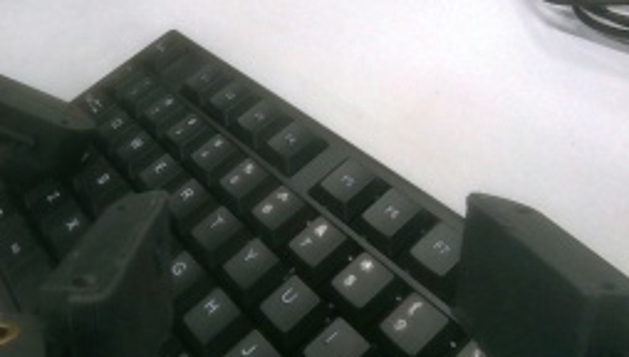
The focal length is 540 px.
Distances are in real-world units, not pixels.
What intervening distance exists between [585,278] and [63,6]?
352mm

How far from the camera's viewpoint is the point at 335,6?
280 millimetres

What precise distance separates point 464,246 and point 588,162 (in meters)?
0.12

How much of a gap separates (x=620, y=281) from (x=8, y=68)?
0.33m

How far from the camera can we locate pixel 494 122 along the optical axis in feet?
0.69

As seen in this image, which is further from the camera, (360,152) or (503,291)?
(360,152)

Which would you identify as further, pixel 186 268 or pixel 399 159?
pixel 399 159

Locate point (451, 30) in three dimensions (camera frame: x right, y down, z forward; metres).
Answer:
(0.061, -0.066, 0.251)

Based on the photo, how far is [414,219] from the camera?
0.530 ft

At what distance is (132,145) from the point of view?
0.21 metres

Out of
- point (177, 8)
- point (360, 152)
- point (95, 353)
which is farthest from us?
point (177, 8)

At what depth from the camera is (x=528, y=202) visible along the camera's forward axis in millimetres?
187

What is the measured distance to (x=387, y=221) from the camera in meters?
0.16

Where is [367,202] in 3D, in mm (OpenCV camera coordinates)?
(16, 8, 173)

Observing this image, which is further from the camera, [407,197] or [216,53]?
[216,53]

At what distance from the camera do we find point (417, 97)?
0.23m

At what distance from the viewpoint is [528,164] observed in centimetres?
19.7

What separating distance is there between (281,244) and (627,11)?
175mm

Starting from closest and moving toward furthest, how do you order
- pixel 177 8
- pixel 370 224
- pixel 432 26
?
1. pixel 370 224
2. pixel 432 26
3. pixel 177 8

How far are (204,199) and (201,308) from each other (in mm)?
41

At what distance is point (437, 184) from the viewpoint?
0.20 meters

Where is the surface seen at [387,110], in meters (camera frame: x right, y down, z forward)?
(0.029, -0.028, 0.225)

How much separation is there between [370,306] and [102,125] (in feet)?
0.46
